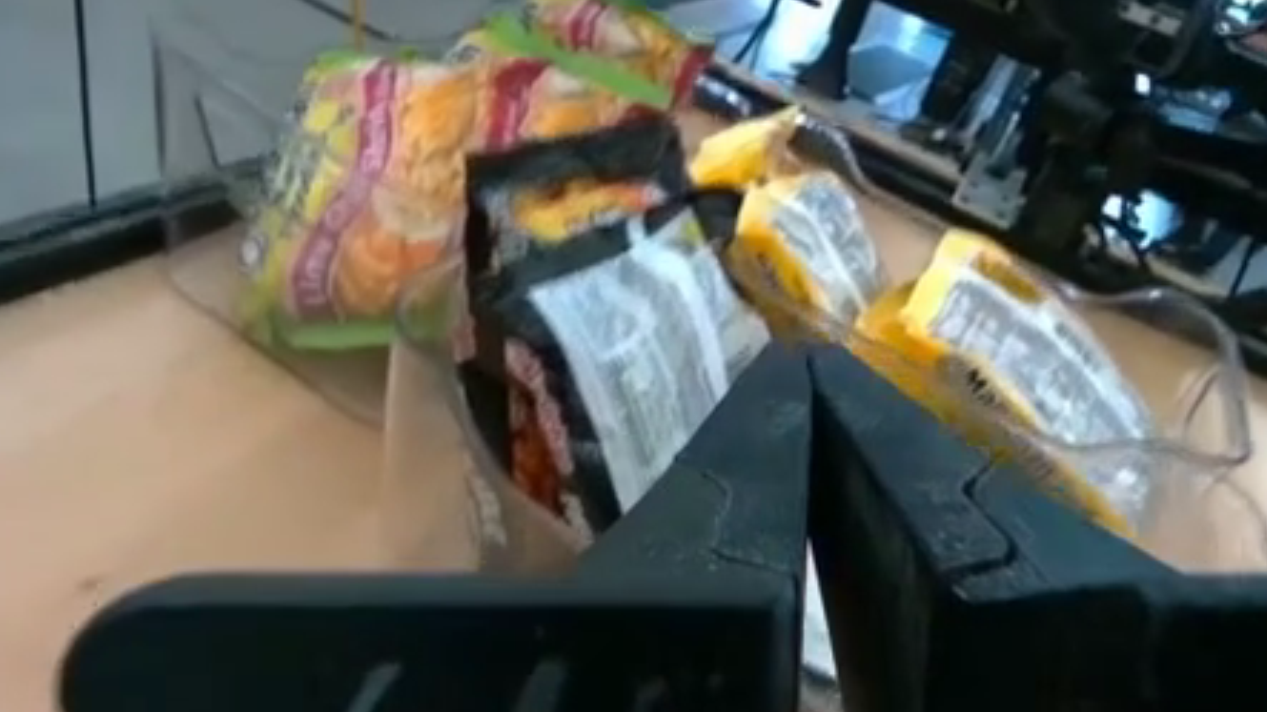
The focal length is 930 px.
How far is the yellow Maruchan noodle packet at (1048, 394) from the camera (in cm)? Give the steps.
True span ≈ 12.6 cm
Endpoints: (913, 284), (1152, 479)
Span in the image = √((1152 − 913)² + (479 − 284)²) = 308 px
Depth = focal length × true span / span in the image = 930 × 12.6 / 308 = 38.0 cm
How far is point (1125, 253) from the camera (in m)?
0.745
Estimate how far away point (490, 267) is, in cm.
26.0
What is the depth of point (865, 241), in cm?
45.1
